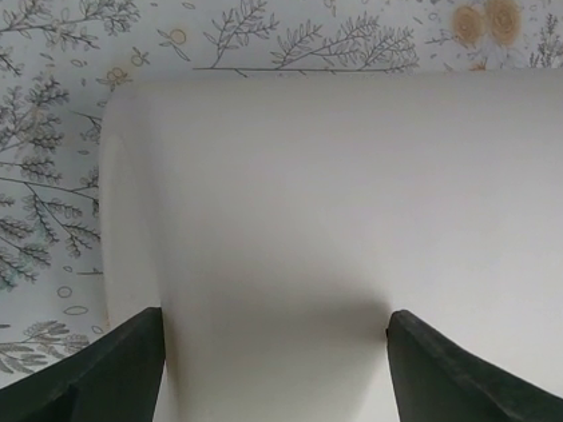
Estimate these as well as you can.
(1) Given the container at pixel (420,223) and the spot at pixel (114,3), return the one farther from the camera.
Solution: When the container at pixel (420,223) and the spot at pixel (114,3) are compared by camera distance, the farther is the spot at pixel (114,3).
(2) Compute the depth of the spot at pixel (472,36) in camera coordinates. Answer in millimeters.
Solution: The scene depth at the spot at pixel (472,36) is 402 mm.
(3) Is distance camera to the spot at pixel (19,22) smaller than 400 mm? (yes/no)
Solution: Yes.
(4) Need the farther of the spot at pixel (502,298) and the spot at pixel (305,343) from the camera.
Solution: Between the spot at pixel (305,343) and the spot at pixel (502,298), the one that lies farther from the camera is the spot at pixel (502,298).
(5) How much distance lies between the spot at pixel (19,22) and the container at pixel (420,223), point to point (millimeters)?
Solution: A straight line from the spot at pixel (19,22) to the container at pixel (420,223) would be 220 mm long.
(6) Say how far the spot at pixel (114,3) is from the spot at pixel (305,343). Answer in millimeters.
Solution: A string stretched from the spot at pixel (114,3) to the spot at pixel (305,343) would measure 223 mm.
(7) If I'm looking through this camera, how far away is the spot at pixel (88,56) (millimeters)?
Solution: The photo places the spot at pixel (88,56) at a depth of 274 mm.
